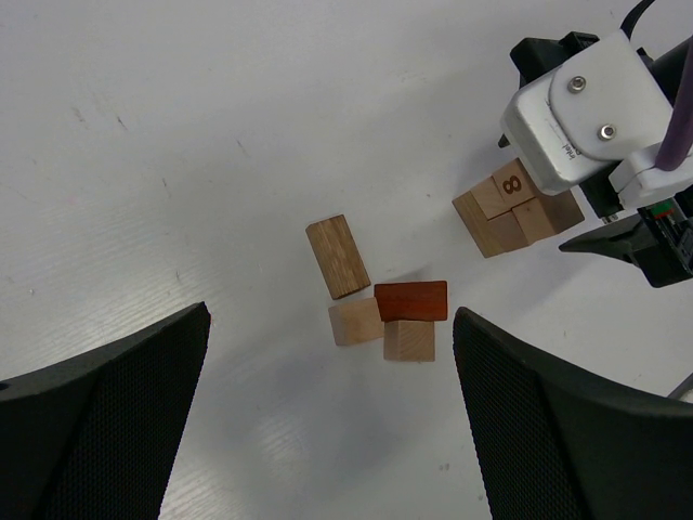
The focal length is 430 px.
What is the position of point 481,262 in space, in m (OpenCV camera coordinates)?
(0.121, 0.000, 0.375)

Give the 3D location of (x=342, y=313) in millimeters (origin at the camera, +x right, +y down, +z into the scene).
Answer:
(-2, 36, 304)

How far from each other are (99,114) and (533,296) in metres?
0.385

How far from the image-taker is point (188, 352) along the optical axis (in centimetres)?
13.4

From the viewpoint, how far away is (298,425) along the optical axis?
308 mm

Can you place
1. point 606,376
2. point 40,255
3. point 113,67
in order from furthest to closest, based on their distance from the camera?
point 606,376
point 113,67
point 40,255

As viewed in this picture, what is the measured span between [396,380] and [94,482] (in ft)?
0.884

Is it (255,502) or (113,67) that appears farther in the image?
(113,67)

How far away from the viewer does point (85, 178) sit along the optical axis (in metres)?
0.297

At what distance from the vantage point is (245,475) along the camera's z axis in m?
0.292

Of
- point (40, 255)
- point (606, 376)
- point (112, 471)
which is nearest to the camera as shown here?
point (112, 471)

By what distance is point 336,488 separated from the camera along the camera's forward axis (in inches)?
12.10

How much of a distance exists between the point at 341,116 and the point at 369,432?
258mm

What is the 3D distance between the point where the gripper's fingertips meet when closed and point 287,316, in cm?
17.6

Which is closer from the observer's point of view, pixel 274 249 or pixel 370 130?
pixel 274 249

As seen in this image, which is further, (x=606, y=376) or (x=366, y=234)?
(x=606, y=376)

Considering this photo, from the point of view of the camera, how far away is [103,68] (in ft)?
1.027

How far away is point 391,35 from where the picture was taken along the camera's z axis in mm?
391

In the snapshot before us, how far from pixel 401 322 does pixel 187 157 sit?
0.665 ft

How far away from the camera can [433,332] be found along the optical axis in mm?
319

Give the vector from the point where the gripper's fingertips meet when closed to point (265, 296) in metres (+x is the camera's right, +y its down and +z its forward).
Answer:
(-0.053, 0.007, 0.168)

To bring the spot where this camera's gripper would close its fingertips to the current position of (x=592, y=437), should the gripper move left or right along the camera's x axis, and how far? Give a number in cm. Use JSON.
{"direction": "right", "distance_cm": 4.2}

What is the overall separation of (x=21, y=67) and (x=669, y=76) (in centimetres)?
39.6

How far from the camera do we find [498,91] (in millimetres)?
414

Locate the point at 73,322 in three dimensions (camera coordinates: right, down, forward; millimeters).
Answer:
(-181, 40, 279)

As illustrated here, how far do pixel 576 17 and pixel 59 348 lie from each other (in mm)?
583

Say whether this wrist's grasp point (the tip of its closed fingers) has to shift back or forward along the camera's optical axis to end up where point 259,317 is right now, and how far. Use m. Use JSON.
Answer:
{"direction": "forward", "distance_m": 0.164}
